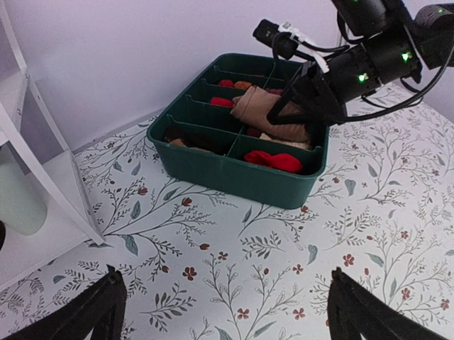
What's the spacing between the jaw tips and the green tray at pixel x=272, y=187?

0.20 m.

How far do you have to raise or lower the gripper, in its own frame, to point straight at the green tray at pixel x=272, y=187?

0.06 m down.

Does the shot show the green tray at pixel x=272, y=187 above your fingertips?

Yes.

